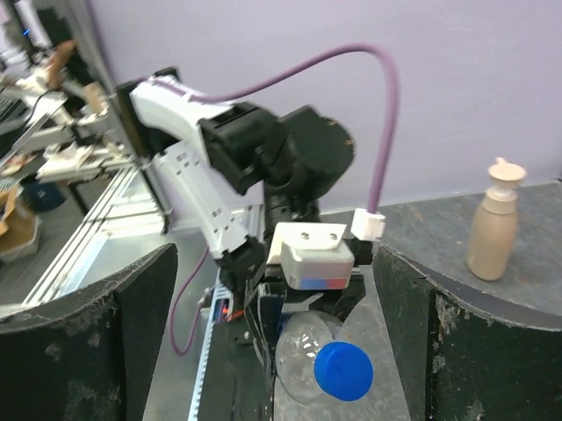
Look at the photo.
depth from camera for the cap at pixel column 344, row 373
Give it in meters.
Its depth is about 0.19 meters.
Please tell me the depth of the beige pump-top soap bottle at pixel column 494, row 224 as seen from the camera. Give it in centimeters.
Somewhere near 54 centimeters.
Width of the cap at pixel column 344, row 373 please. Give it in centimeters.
Maybe 3 centimeters.
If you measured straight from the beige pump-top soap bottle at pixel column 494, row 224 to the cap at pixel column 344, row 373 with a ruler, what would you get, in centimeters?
~47 centimeters
